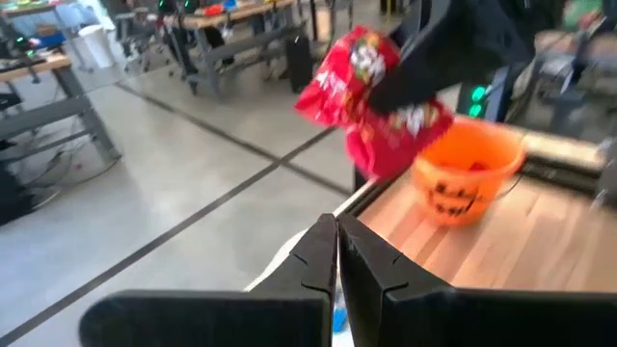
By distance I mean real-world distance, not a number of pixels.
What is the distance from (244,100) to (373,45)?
3463 millimetres

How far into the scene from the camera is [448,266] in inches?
18.44

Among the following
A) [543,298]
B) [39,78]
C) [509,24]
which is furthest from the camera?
[39,78]

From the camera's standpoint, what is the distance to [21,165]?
104.40 inches

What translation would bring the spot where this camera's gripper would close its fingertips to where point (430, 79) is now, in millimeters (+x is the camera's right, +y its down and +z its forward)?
(55, -71, 58)

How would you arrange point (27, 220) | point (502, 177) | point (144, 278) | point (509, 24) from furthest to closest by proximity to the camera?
point (27, 220) → point (144, 278) → point (502, 177) → point (509, 24)

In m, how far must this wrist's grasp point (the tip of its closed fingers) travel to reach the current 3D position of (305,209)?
1.799

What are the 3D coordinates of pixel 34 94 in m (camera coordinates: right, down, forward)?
(-2.531, -0.744, 2.830)

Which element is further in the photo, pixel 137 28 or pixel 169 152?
pixel 137 28

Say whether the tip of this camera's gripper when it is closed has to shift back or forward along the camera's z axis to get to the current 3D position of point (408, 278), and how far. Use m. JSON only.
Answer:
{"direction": "back", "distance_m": 0.046}

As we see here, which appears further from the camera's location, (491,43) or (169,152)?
(169,152)

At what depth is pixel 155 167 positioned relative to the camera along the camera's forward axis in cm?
252.3

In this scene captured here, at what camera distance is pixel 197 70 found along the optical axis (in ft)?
11.907

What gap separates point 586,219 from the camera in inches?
20.01

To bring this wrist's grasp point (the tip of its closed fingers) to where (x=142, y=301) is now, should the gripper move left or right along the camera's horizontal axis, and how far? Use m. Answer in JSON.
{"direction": "left", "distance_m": 0.029}

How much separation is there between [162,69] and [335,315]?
17.790 ft

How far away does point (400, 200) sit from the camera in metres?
0.596

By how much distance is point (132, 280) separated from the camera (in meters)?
1.612

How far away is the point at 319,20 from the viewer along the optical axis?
4.606 metres

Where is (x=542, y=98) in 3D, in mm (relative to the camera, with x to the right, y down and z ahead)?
(1641, -547, 2184)

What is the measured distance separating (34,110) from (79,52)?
133.64 inches

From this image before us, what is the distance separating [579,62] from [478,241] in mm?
1287

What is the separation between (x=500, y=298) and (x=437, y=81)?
0.154 metres

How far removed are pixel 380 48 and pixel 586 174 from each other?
0.632m

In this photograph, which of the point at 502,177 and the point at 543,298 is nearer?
the point at 543,298

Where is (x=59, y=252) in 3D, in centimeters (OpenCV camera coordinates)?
(-151.0, 45.7, 185.6)

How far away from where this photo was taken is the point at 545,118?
218.8cm
